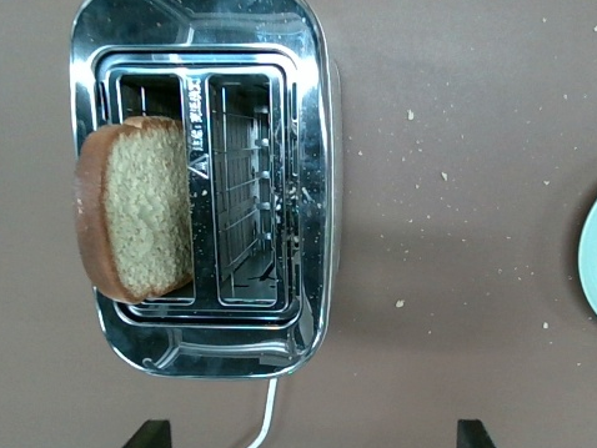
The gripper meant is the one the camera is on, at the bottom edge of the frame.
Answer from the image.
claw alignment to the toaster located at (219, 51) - 6.0 cm left / 16.1 cm up.
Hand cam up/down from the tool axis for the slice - Up.
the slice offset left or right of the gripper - 10.6 cm left.
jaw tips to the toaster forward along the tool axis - 11.8 cm.
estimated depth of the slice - 26.2 cm.
